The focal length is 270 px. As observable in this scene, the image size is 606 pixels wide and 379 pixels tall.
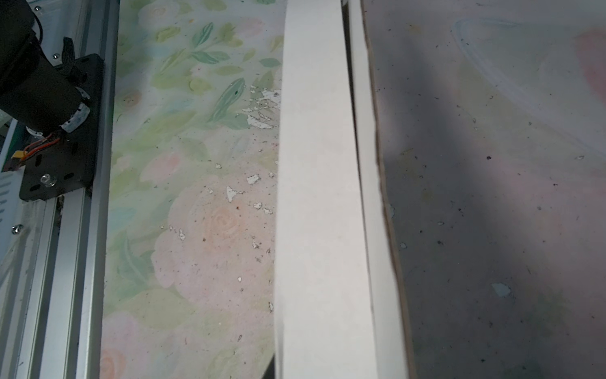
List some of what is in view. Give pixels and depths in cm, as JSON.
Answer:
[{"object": "box", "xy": [319, 200], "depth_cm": 8.1}]

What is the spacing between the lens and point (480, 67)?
286 millimetres

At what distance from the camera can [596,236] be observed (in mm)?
191

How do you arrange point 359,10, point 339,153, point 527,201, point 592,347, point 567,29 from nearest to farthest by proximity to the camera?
point 339,153 < point 359,10 < point 592,347 < point 527,201 < point 567,29

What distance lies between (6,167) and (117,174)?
14.5 centimetres

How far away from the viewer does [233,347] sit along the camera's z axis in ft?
0.67

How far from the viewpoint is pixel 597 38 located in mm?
276

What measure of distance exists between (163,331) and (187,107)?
22.5 centimetres

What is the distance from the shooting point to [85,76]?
1.262 ft

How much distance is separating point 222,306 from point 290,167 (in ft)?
0.57

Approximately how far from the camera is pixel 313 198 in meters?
0.08

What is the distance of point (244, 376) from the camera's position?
0.640 feet

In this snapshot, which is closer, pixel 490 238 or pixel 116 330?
pixel 490 238

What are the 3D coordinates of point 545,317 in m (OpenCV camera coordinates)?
(0.169, 0.083, 0.174)

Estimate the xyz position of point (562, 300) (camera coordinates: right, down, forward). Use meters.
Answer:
(0.184, 0.073, 0.177)

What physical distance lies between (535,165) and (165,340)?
336 millimetres

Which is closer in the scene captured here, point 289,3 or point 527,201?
point 289,3

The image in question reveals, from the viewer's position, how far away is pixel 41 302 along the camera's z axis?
10.06 inches
